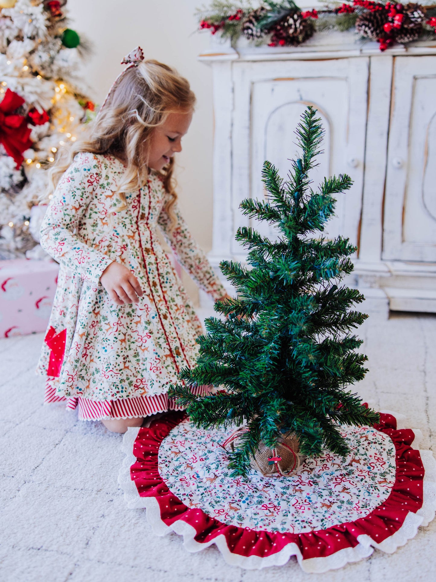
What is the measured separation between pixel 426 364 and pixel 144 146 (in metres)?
0.95

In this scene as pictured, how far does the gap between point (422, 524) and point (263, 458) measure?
0.88 feet

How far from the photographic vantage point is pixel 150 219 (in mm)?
1158

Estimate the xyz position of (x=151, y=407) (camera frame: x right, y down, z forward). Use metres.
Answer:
(-0.14, 0.25, 1.03)

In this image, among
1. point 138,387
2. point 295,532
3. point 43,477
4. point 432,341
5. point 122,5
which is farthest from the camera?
point 122,5

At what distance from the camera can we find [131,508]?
0.78m

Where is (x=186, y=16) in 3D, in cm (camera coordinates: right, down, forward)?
(-13, -113, 199)

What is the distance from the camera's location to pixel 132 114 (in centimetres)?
106

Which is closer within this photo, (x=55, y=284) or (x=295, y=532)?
(x=295, y=532)

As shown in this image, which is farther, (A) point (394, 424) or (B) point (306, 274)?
(A) point (394, 424)

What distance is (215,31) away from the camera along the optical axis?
1.63 meters

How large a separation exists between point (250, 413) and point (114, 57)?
1.83 m

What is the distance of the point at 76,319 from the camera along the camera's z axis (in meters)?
1.06

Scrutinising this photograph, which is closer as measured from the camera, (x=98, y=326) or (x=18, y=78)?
(x=98, y=326)

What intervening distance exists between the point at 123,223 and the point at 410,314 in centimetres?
118

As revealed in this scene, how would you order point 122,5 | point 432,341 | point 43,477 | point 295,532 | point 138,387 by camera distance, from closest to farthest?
point 295,532 → point 43,477 → point 138,387 → point 432,341 → point 122,5

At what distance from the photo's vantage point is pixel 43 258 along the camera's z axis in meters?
1.70

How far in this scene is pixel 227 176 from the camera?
175 cm

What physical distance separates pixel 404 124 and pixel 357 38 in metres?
0.32

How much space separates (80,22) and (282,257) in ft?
6.15

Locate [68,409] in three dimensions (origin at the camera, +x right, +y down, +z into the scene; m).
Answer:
(-0.34, 0.27, 1.10)

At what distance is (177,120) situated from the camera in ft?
3.57

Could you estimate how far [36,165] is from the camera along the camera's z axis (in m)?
1.68
